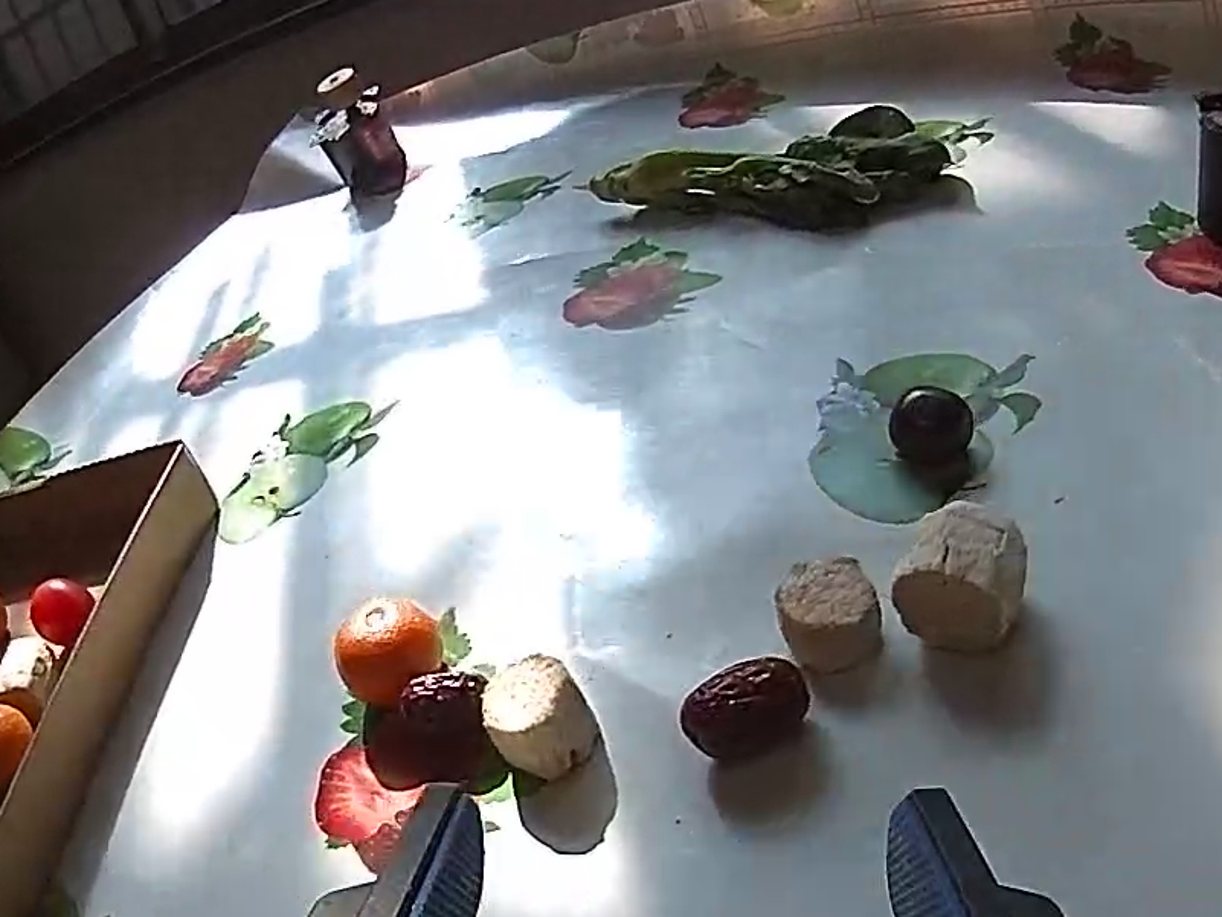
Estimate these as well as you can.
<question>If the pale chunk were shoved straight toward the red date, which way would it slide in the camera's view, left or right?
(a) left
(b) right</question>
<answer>(b)</answer>
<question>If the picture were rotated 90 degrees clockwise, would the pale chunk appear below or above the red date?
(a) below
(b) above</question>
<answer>(b)</answer>
